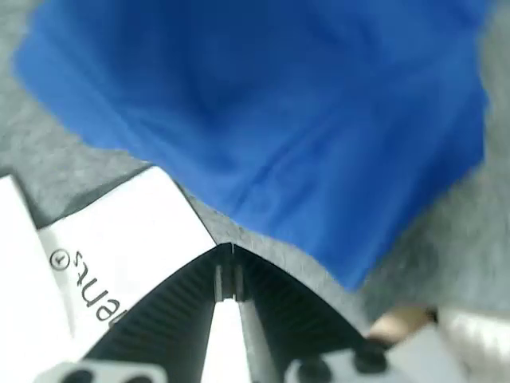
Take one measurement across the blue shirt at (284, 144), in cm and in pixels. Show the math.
Actual size ≈ 19.9 cm
Edge pixels: (92, 144), (483, 144)
Size in the image = 483 - 92 = 391 px
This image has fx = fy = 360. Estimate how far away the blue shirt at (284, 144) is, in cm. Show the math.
Depth = focal length × actual size / size in the image = 360 × 19.9 / 391 = 18.3 cm
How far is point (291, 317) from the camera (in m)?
0.095
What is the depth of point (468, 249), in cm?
20.2
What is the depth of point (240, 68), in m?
0.171
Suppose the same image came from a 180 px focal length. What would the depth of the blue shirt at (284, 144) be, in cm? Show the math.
Depth = focal length × actual size / size in the image = 180 × 19.9 / 391 = 9.2 cm
